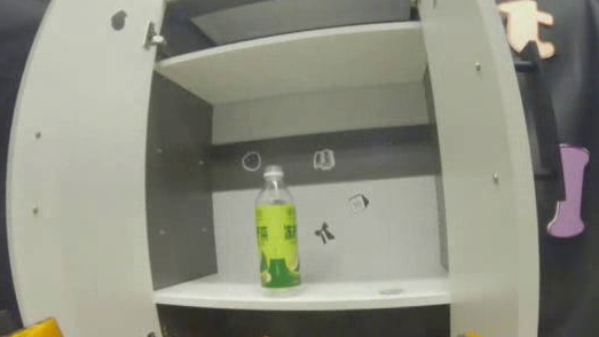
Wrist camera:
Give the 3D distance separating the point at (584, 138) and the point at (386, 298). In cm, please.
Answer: 83.3 centimetres
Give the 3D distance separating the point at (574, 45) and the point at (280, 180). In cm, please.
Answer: 103.7 centimetres
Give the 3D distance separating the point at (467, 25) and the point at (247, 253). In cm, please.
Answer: 71.6 centimetres
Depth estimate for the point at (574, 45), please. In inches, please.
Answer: 33.9 inches
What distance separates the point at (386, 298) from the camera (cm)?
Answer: 46.9 centimetres
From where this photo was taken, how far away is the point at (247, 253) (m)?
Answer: 0.823 metres
